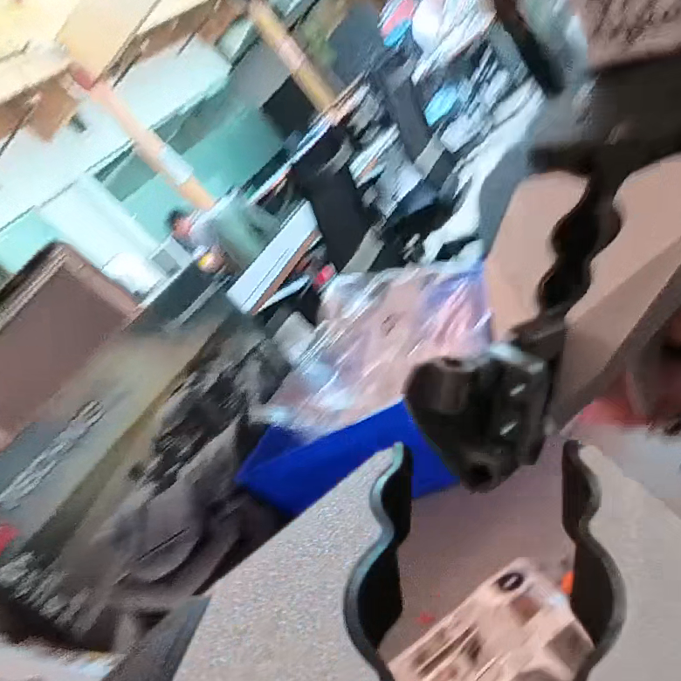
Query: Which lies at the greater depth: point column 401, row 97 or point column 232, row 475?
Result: point column 401, row 97
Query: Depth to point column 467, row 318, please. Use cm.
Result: 65.4
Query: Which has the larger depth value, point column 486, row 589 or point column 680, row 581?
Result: point column 486, row 589
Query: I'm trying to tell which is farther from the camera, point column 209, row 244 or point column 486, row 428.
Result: point column 209, row 244
